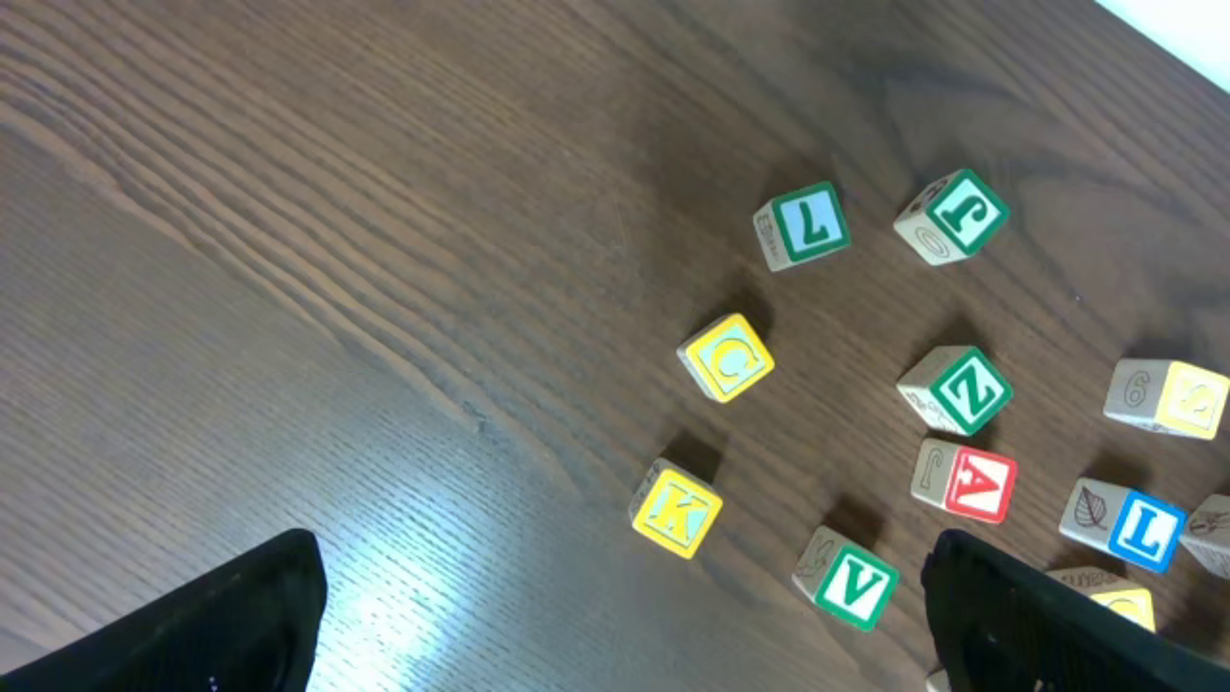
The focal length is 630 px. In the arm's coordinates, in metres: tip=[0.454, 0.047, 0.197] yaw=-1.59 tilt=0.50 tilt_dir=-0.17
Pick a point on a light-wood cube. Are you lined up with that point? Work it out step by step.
Light-wood cube: pixel (1167, 395)
Going straight down, the gripper lands at: (582, 434)
Error right in the image ≈ 0.265 m
Error up in the image ≈ 0.021 m
Image right, in the arm's axes = (cos(yaw), sin(yaw)) = (cos(-1.59), sin(-1.59)) = (-0.019, -1.000)
Image up, in the arm's axes = (-sin(yaw), cos(yaw)) = (1.000, -0.019)
Move = error right × image right + error up × image up = 0.265 × (-0.019, -1.000) + 0.021 × (1.000, -0.019) = (0.016, -0.265) m
Goal = tip + move = (0.454, 0.047) + (0.016, -0.265) = (0.470, -0.218) m
Distance to move = √(0.016² + (-0.265)²) = 0.265 m
Lined up (within 0.02 m)? 0.265 ≥ 0.02, so no
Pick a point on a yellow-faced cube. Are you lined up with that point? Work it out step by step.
Yellow-faced cube: pixel (723, 354)
Going straight down, the gripper lands at: (582, 434)
Error right in the image ≈ 0.060 m
Error up in the image ≈ 0.038 m
Image right, in the arm's axes = (cos(yaw), sin(yaw)) = (cos(-1.59), sin(-1.59)) = (-0.019, -1.000)
Image up, in the arm's axes = (-sin(yaw), cos(yaw)) = (1.000, -0.019)
Move = error right × image right + error up × image up = 0.060 × (-0.019, -1.000) + 0.038 × (1.000, -0.019) = (0.037, -0.061) m
Goal = tip + move = (0.454, 0.047) + (0.037, -0.061) = (0.491, -0.014) m
Distance to move = √(0.037² + (-0.061)²) = 0.071 m
Lined up (within 0.02 m)? 0.071 ≥ 0.02, so no
